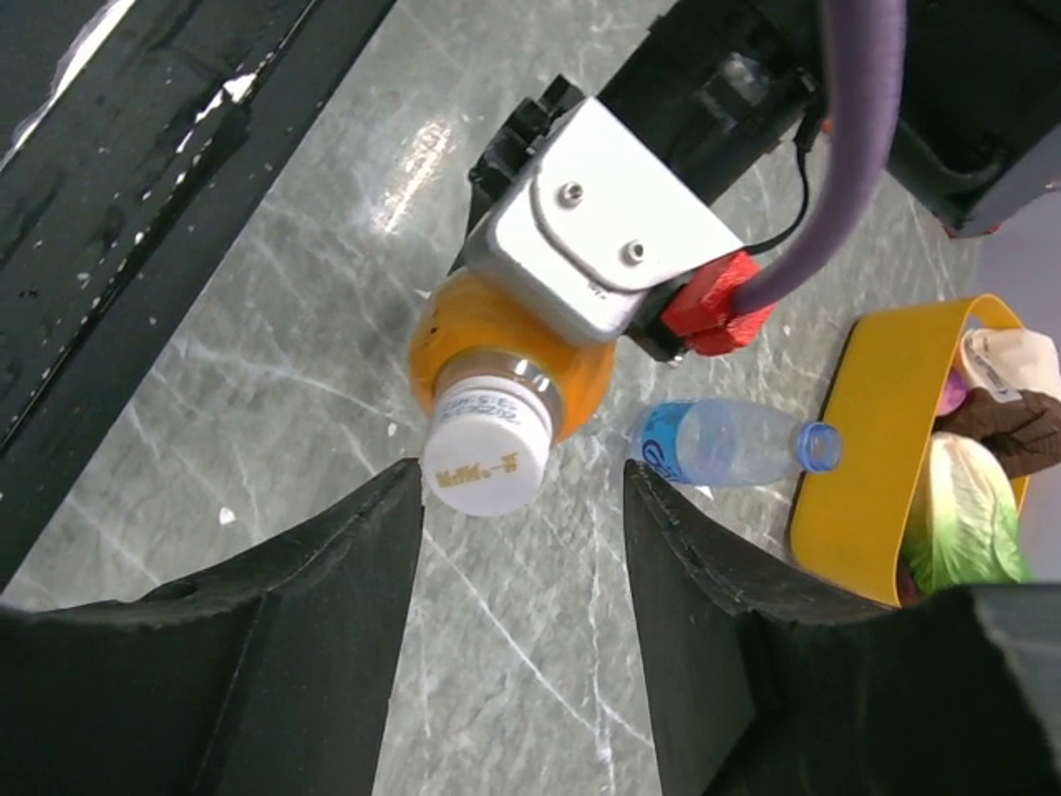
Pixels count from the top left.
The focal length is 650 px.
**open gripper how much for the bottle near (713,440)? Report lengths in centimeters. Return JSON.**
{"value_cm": 6}

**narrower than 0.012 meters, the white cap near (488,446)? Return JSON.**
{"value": false}

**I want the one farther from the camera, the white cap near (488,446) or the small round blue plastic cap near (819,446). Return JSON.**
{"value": "small round blue plastic cap"}

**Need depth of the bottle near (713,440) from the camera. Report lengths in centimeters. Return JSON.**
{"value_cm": 45}

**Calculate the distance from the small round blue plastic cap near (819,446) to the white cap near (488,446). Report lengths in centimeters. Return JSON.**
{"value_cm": 31}

